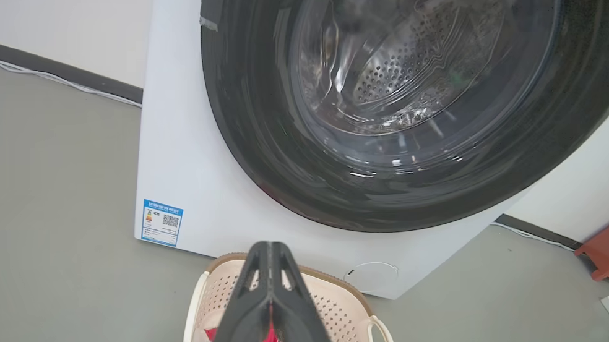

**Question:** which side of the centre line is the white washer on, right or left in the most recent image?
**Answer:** left

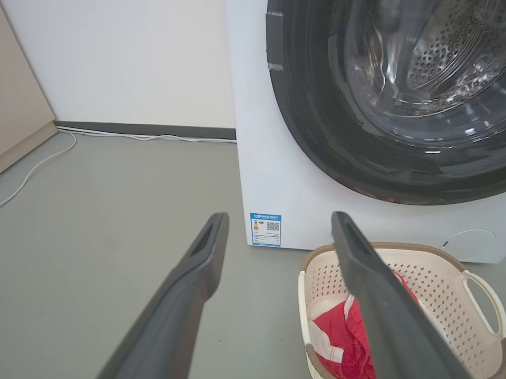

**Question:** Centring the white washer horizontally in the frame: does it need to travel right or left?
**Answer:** left

